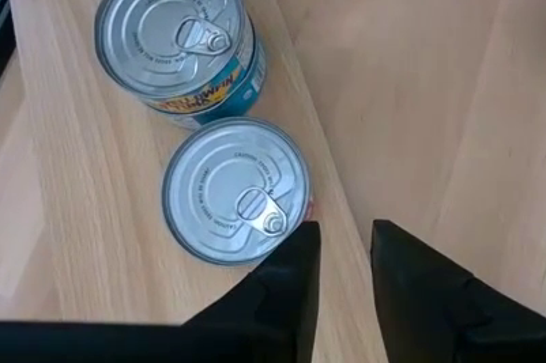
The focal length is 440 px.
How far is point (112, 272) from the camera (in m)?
0.281
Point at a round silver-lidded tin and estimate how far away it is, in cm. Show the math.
Location: (236, 185)
Endpoints: (181, 243), (288, 136)
Size in pixels = sqrt((288 - 181)^2 + (243 - 136)^2) = 151 px
True size ≈ 8.5 cm
Distance = focal length * true size / size in pixels = 440 * 8.5 / 151 = 24.8 cm
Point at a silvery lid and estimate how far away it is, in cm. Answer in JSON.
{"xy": [169, 18], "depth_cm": 24.3}
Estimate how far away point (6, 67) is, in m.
0.373
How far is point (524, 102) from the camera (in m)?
0.311
